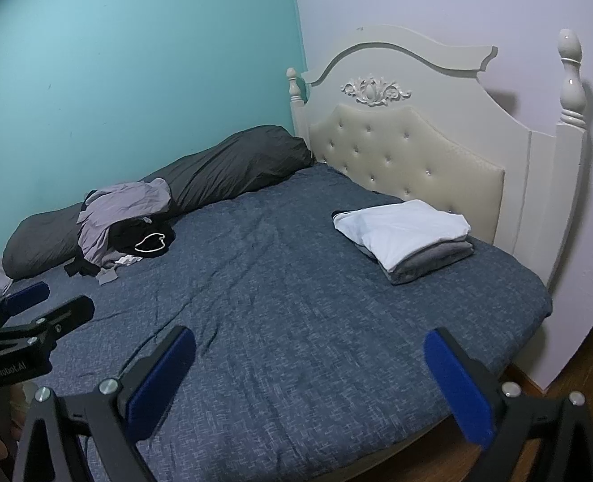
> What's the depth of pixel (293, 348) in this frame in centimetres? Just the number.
50.3
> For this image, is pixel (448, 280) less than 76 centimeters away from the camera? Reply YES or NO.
YES
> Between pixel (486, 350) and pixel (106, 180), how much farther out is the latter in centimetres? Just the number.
86.2
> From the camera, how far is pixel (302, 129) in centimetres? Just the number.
153.0
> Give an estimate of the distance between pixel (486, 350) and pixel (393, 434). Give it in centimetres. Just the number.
22.9
